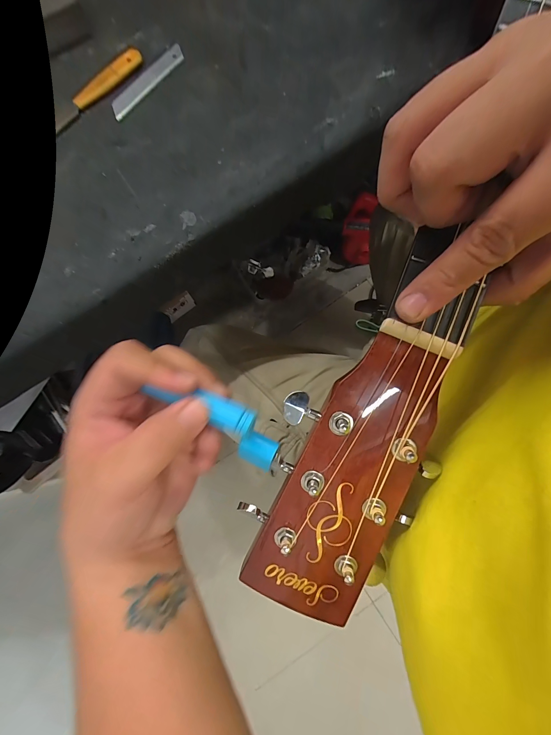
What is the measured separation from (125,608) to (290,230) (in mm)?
945

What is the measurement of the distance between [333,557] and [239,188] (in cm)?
31.7

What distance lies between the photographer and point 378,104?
0.993 feet

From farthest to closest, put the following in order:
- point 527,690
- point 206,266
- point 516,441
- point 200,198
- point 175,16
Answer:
point 206,266
point 175,16
point 200,198
point 516,441
point 527,690

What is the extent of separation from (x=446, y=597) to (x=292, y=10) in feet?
1.78

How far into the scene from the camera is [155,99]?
12.32 inches

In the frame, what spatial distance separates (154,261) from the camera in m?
0.28

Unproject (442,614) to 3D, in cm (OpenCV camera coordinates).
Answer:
(7.7, 11.4, 13.8)

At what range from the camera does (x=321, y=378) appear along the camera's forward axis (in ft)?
1.43

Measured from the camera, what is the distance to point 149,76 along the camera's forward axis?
315mm

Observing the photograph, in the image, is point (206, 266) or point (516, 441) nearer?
point (516, 441)

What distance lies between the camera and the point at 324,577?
0.18 m

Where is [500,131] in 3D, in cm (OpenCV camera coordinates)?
(8.0, -8.4, 10.7)

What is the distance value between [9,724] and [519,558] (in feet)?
2.61

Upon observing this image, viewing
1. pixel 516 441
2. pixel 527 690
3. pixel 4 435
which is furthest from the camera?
pixel 4 435

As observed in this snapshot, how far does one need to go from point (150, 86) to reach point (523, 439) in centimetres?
45.1

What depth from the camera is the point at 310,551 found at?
7.20 inches

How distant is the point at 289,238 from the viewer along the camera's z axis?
94.9 centimetres

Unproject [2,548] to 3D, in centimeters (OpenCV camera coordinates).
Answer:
(-57.6, 38.1, 63.2)

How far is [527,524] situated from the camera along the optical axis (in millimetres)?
133

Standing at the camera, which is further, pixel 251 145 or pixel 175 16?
pixel 175 16

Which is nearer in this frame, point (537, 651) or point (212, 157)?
point (537, 651)

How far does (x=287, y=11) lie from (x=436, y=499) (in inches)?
19.73
